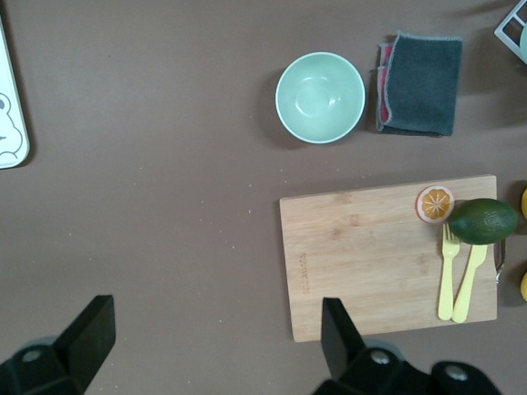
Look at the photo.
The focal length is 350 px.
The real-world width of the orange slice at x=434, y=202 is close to 0.059 m.
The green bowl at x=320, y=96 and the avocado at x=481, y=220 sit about 0.275 m from each other.
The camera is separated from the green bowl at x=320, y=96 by 0.504 m.
